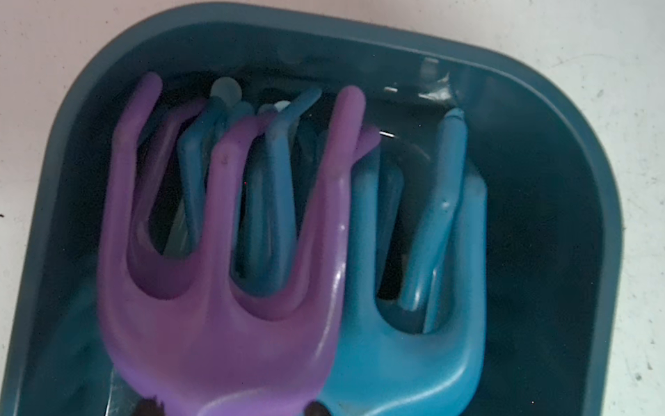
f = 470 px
Which is closer: the surface at (x=11, y=118), the surface at (x=238, y=392)?
=> Looks like the surface at (x=238, y=392).
Which is closer: the purple rake at (x=221, y=332), the surface at (x=466, y=296)?
=> Looks like the purple rake at (x=221, y=332).
Which is closer: the surface at (x=662, y=300), the surface at (x=550, y=169)?
=> Looks like the surface at (x=550, y=169).
Quick one: depth of the surface at (x=209, y=268)?
=> That's 13 centimeters.
How far does the surface at (x=172, y=285) lie from the point of view of this shot?
=> It's about 13 centimeters away.
Work out how far the surface at (x=11, y=118) is from the surface at (x=238, y=392).
=> I get 14 centimeters.
The surface at (x=209, y=268) and the surface at (x=466, y=296): distance?
=> About 8 centimeters.
